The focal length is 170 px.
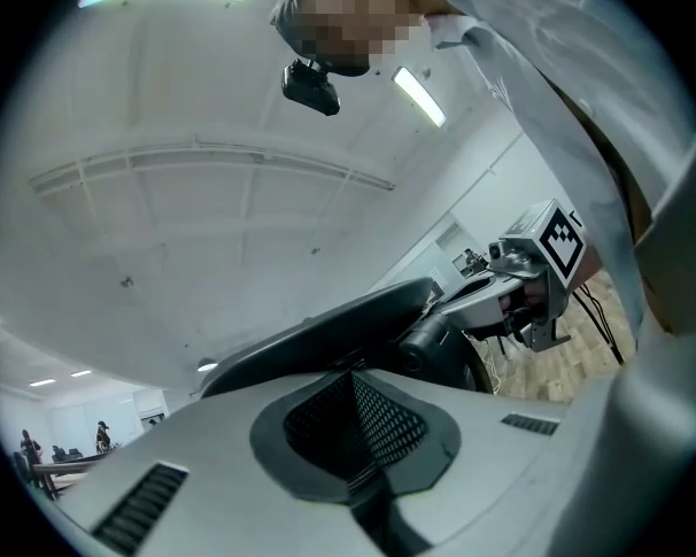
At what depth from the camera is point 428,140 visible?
2.63 metres

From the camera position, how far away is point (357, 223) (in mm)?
4058

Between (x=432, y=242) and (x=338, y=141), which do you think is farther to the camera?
(x=432, y=242)

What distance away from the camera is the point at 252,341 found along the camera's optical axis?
560.8 cm

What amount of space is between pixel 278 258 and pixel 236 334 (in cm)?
317.1

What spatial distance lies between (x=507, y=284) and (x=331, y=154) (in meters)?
2.71

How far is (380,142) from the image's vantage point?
2.38 meters

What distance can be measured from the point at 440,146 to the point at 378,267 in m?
2.86

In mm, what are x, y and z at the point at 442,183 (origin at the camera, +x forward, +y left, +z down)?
(2737, -1757, -1791)

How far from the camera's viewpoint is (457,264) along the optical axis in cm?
441.2

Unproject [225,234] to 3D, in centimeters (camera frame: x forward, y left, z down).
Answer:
(243.9, 198.0, -70.6)

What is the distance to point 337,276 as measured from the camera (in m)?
4.84

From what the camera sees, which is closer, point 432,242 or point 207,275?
point 207,275

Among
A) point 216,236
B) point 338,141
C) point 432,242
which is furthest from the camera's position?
point 432,242

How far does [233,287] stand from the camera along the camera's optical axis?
140.12 inches

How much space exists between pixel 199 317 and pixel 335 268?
3.76 meters

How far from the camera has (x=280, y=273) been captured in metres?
4.13

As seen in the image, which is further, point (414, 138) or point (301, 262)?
point (301, 262)

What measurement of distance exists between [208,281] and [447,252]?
6.17 metres

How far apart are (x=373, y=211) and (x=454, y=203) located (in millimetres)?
1694

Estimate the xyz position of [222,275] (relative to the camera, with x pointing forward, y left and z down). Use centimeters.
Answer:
(307.9, 254.3, -7.1)

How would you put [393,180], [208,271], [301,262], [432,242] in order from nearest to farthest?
[208,271] < [393,180] < [301,262] < [432,242]

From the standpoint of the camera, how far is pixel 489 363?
1.61 m
